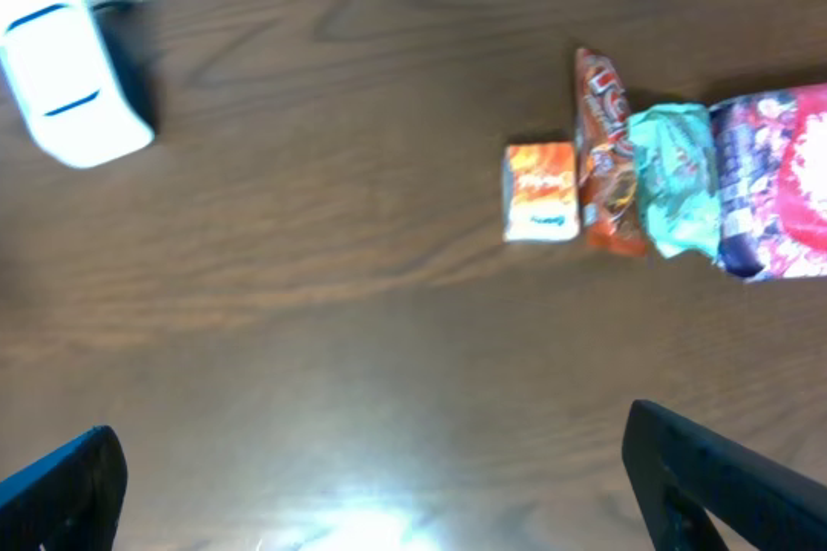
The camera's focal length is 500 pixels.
Of the green packet located at (671,136) and the white barcode scanner located at (75,78), the one in front from the camera's view is the green packet.
A straight line from the white barcode scanner located at (75,78) to the green packet located at (671,136) would be forty-nine centimetres long.
